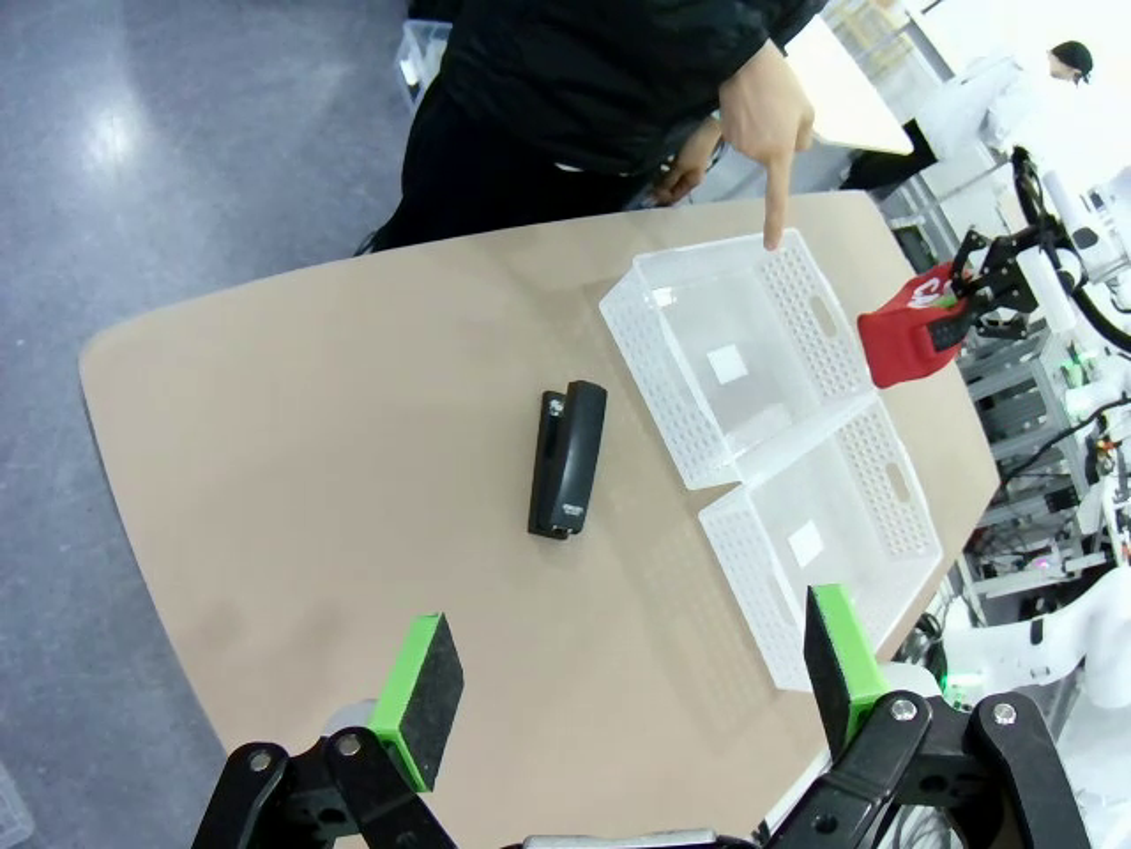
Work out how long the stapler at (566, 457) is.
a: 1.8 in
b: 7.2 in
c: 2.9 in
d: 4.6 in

d

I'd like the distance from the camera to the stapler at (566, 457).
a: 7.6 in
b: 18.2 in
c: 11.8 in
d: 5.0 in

b

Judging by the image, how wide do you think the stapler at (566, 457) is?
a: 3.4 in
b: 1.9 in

b

